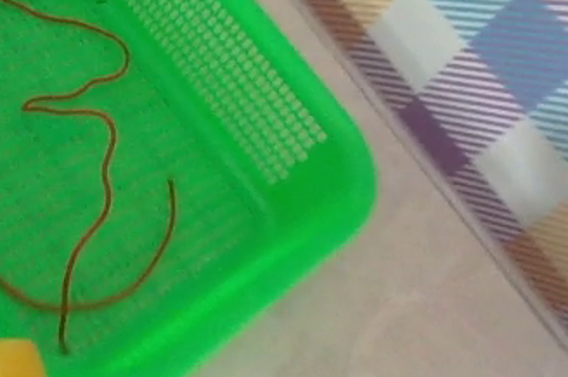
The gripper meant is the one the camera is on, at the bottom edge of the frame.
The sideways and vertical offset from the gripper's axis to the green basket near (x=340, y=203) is 27 millimeters to the left and 176 millimeters down.
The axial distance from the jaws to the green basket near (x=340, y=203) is 313 millimeters.
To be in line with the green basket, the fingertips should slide 27 millimeters to the left.
